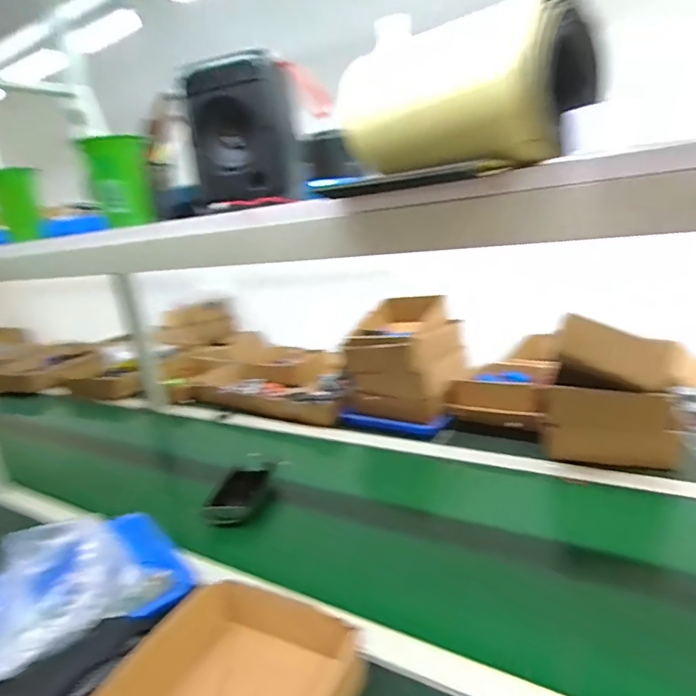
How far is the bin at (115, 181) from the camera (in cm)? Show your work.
Endpoints: (110, 135), (121, 227)
True span: about 13.1 cm
Span in pixels = sqrt((121 - 110)^2 + (227 - 135)^2) = 93 px
Focal length: about 500 px
Depth = focal length * true span / span in pixels = 500 * 13.1 / 93 = 70.4 cm
